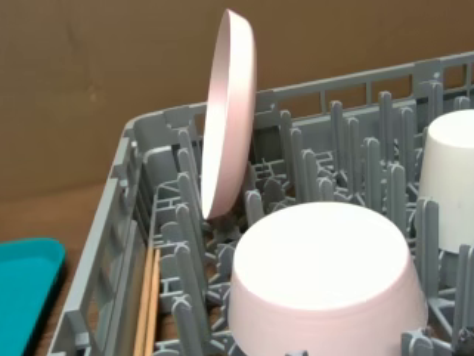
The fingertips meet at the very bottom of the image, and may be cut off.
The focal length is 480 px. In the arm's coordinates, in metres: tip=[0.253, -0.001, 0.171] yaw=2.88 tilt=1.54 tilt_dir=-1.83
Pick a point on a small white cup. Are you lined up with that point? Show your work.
Small white cup: pixel (471, 161)
Spot straight below the gripper: below the image
Error right in the image ≈ 0.151 m
Error up in the image ≈ 0.214 m
Image right, in the arm's axes = (cos(yaw), sin(yaw)) = (cos(2.88), sin(2.88)) = (-0.966, 0.259)
Image up, in the arm's axes = (-sin(yaw), cos(yaw)) = (-0.259, -0.966)
Move = error right · image right + error up · image up = 0.151 · (-0.966, 0.259) + 0.214 · (-0.259, -0.966) = (-0.201, -0.168) m
Goal = tip + move = (0.253, -0.001) + (-0.201, -0.168) = (0.052, -0.169) m
Distance to move = √((-0.201)² + (-0.168)²) = 0.262 m
Lined up (within 0.02 m)? 0.262 ≥ 0.02, so no
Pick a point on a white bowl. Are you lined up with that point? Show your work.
White bowl: pixel (328, 299)
Spot straight below the gripper: below the image
Error right in the image ≈ 0.037 m
Error up in the image ≈ 0.118 m
Image right, in the arm's axes = (cos(yaw), sin(yaw)) = (cos(2.88), sin(2.88)) = (-0.966, 0.259)
Image up, in the arm's axes = (-sin(yaw), cos(yaw)) = (-0.259, -0.966)
Move = error right · image right + error up · image up = 0.037 · (-0.966, 0.259) + 0.118 · (-0.259, -0.966) = (-0.066, -0.104) m
Goal = tip + move = (0.253, -0.001) + (-0.066, -0.104) = (0.187, -0.105) m
Distance to move = √((-0.066)² + (-0.104)²) = 0.123 m
Lined up (within 0.02 m)? 0.123 ≥ 0.02, so no
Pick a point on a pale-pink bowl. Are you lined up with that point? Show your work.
Pale-pink bowl: pixel (232, 87)
Spot straight below the gripper: below the image
Error right in the image ≈ 0.004 m
Error up in the image ≈ 0.265 m
Image right, in the arm's axes = (cos(yaw), sin(yaw)) = (cos(2.88), sin(2.88)) = (-0.966, 0.259)
Image up, in the arm's axes = (-sin(yaw), cos(yaw)) = (-0.259, -0.966)
Move = error right · image right + error up · image up = 0.004 · (-0.966, 0.259) + 0.265 · (-0.259, -0.966) = (-0.072, -0.255) m
Goal = tip + move = (0.253, -0.001) + (-0.072, -0.255) = (0.181, -0.256) m
Distance to move = √((-0.072)² + (-0.255)²) = 0.265 m
Lined up (within 0.02 m)? 0.265 ≥ 0.02, so no
